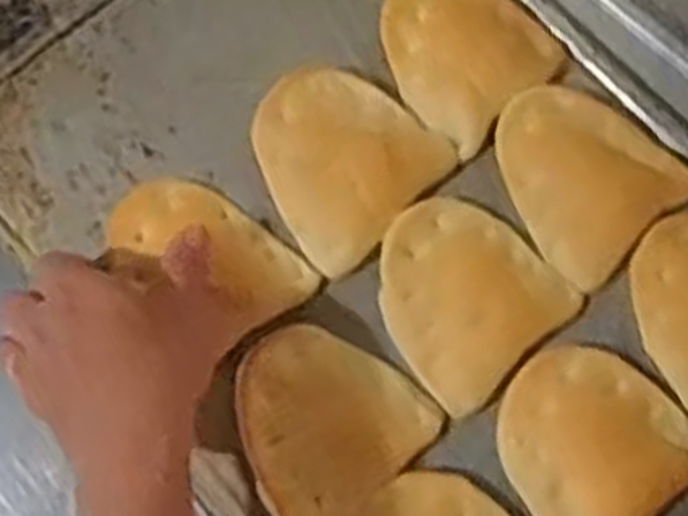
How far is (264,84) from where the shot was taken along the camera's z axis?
0.641 metres

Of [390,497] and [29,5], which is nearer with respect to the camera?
[390,497]

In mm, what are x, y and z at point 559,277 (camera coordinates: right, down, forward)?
(116, 10, 607)

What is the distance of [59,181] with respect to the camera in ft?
2.082

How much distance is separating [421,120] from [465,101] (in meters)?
0.027

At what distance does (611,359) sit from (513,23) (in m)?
0.197

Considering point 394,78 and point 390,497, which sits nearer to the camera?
point 390,497

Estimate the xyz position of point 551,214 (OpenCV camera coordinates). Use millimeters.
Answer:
(113, -24, 617)

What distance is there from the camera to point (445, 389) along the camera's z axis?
23.44 inches

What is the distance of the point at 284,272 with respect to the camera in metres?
0.615

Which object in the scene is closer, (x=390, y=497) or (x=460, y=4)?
(x=390, y=497)

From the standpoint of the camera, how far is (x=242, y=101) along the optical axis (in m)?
0.641

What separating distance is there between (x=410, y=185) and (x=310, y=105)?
0.072m

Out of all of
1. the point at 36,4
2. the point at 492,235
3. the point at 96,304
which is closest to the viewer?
the point at 96,304

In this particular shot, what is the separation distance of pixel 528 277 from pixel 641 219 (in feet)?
0.233

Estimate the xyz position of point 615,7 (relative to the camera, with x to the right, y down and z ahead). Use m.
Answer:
(0.162, -0.149, 0.665)

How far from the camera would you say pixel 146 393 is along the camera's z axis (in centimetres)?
50.0

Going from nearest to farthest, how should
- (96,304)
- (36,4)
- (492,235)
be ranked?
1. (96,304)
2. (492,235)
3. (36,4)

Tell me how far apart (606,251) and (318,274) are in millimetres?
156

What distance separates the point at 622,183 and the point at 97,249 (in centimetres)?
28.8

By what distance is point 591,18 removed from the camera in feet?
2.170

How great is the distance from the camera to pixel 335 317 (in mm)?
619

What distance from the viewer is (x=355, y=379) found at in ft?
1.958
